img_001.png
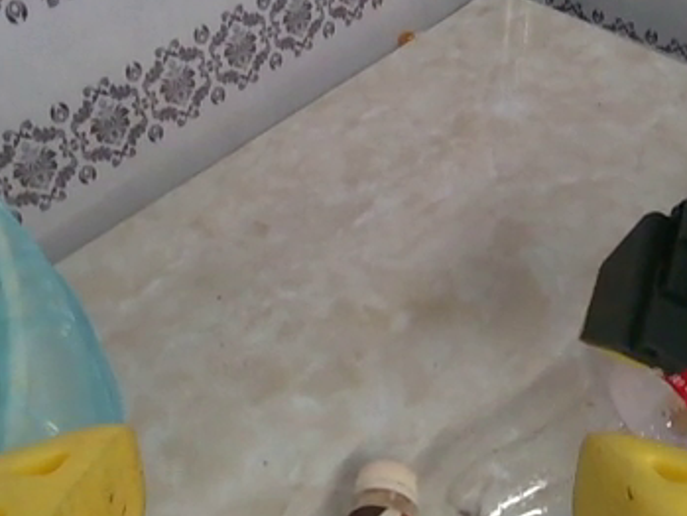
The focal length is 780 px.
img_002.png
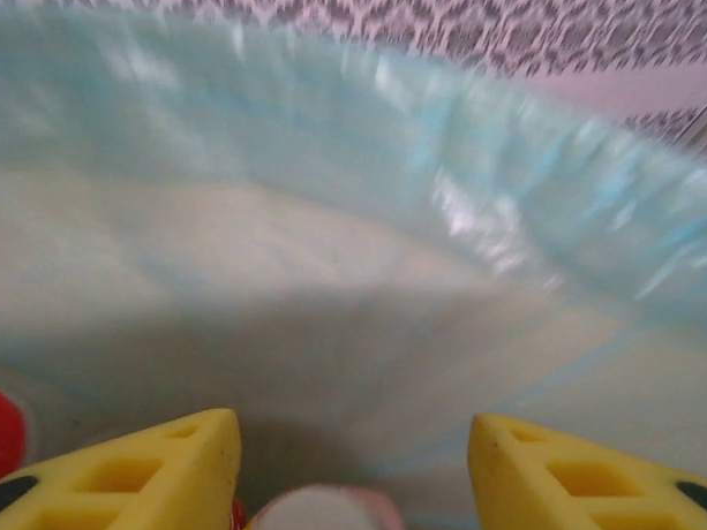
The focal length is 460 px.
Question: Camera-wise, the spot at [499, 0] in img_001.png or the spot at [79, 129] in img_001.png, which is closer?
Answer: spot at [79, 129] in img_001.png

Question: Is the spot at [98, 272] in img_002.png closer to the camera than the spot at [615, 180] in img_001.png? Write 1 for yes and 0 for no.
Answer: 1

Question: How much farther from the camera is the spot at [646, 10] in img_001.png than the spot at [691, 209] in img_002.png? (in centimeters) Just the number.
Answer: 64.2

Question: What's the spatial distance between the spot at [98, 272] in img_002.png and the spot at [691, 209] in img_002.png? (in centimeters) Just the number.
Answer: 11.8

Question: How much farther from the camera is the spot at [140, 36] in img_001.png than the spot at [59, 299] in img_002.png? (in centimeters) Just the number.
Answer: 42.2

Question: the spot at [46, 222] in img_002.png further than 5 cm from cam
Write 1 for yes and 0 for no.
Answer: 1

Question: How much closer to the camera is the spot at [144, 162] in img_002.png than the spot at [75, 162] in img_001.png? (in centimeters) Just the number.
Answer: 45.5

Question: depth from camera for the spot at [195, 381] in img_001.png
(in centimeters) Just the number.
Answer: 48.2

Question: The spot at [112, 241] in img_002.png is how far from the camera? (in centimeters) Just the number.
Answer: 9.9

